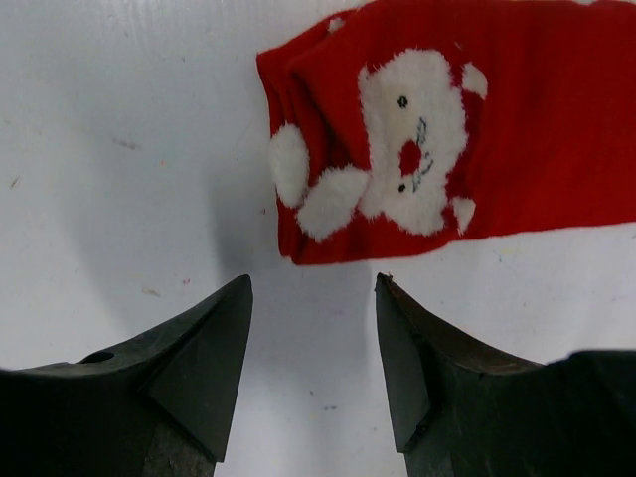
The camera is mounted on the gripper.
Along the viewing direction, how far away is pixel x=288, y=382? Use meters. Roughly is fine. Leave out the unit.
0.19
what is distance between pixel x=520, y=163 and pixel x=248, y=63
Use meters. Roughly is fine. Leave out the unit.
0.10
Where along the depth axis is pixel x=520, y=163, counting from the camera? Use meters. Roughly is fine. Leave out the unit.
0.14
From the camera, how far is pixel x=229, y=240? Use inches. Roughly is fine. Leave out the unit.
6
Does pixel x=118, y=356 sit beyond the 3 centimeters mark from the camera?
yes
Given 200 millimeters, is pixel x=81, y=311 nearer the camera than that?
yes
